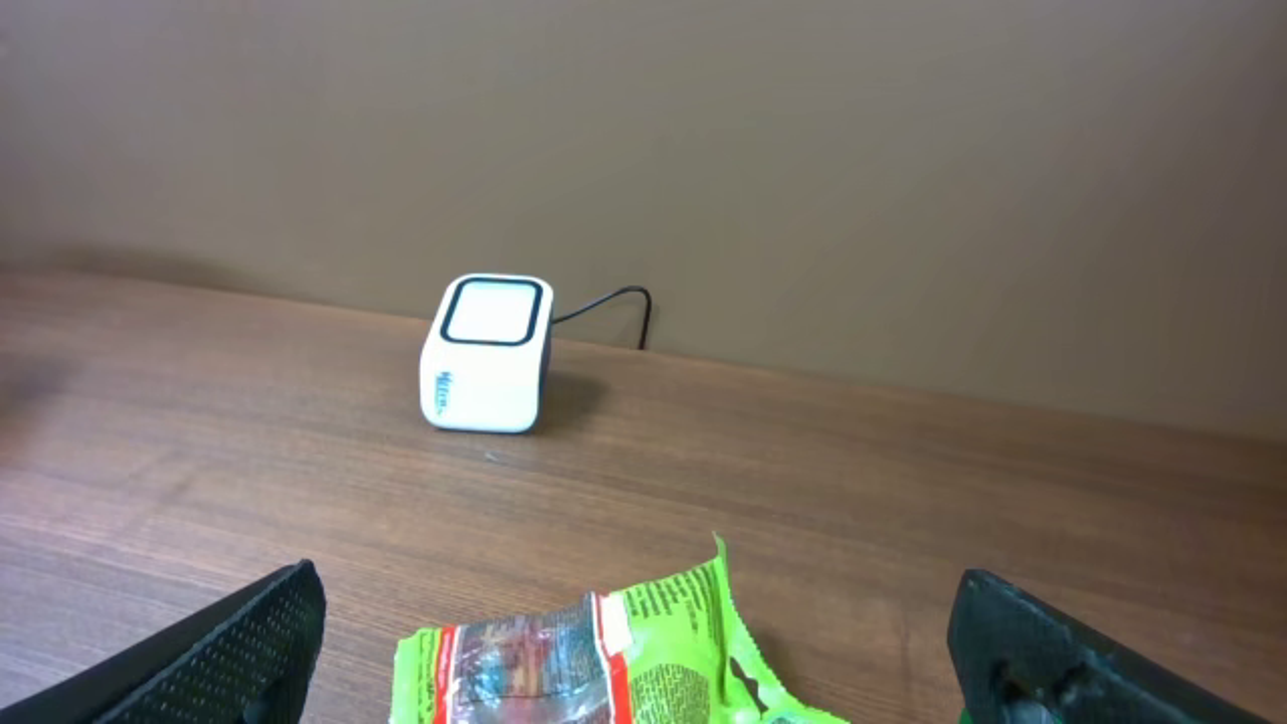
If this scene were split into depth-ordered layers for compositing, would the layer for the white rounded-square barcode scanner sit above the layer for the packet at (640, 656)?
No

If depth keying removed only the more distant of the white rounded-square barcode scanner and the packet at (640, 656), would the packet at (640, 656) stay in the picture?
Yes

